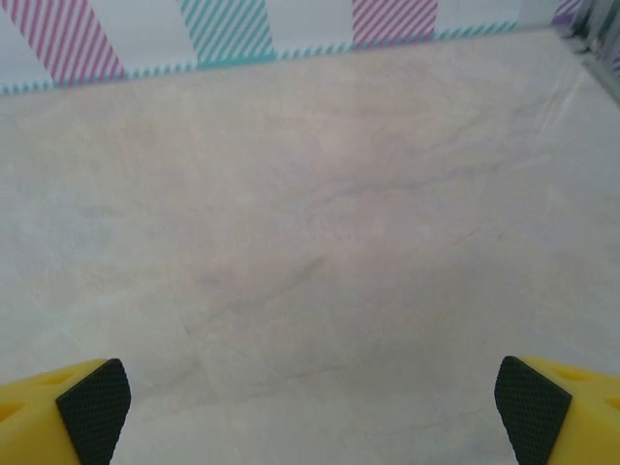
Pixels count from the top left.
distance between pixel column 236, row 439 and pixel column 510, row 114 (cm): 30.3
pixel column 494, row 60 depth from viewpoint (cm): 35.0
pixel column 168, row 338 rearward offset from pixel column 236, row 439 (cm): 3.6
3D dist pixel column 494, row 60 to pixel column 169, row 411 (cm): 38.5
depth reading for pixel column 44, row 281 (cm): 25.6
depth at pixel column 169, row 411 (cm): 19.7
